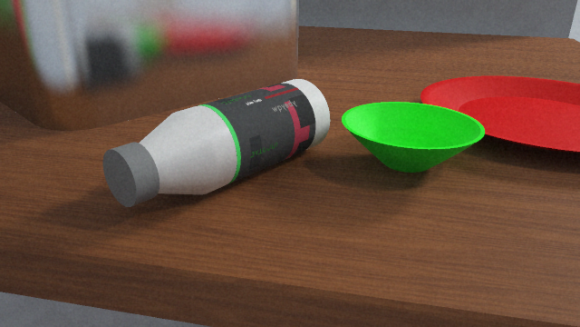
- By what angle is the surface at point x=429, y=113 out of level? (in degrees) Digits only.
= 47
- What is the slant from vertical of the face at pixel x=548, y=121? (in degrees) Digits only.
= 90
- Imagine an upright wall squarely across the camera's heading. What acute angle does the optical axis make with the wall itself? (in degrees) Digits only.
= 66
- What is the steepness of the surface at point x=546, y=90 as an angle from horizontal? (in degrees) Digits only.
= 21
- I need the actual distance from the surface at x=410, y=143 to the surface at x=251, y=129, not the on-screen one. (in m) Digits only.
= 0.12
